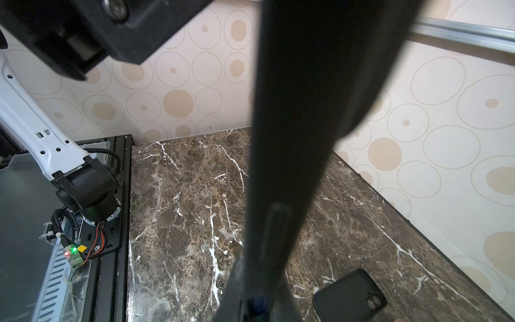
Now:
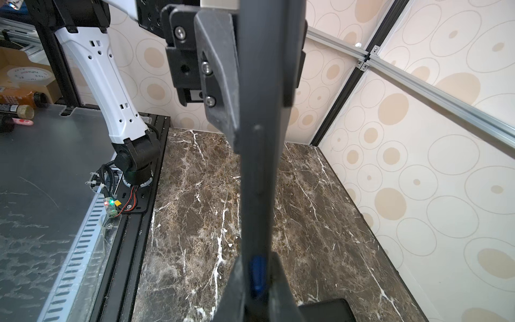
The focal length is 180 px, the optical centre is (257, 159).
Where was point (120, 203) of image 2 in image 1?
[85, 247]
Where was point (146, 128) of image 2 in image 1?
[88, 154]
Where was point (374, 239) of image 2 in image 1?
[377, 195]
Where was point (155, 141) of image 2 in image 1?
[100, 166]
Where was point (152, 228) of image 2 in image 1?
[131, 263]
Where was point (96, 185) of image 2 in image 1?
[54, 235]
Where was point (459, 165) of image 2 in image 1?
[447, 91]
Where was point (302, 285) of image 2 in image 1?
[313, 269]
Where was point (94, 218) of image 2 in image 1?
[57, 275]
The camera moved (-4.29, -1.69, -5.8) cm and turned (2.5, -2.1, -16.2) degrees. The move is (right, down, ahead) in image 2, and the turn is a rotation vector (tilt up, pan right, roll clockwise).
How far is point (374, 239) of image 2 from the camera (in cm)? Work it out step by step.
Match in image 1: (377, 195)
Lens distortion: small
With the camera's turn undone = (377, 195) rotated by (-2.5, 2.1, 16.2) degrees = (372, 239)
Parallax in x = 372 − 374 = -2 px, too small to triangulate
Depth ≈ 62.8 cm
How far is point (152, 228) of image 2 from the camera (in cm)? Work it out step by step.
Match in image 1: (131, 263)
Lens distortion: small, but non-square pixels can throw off triangulation
Depth ≈ 43.0 cm
